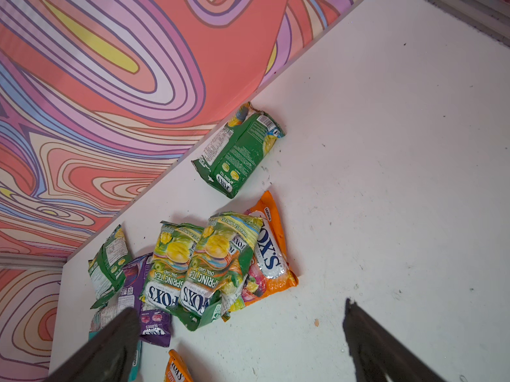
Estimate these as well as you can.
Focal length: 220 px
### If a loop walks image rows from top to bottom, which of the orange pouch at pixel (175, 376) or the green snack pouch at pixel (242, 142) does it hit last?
the orange pouch

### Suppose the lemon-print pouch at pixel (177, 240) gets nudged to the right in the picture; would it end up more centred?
yes

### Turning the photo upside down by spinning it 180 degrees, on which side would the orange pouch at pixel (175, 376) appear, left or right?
right

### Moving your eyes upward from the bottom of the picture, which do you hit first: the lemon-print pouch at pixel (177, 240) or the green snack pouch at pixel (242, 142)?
the lemon-print pouch

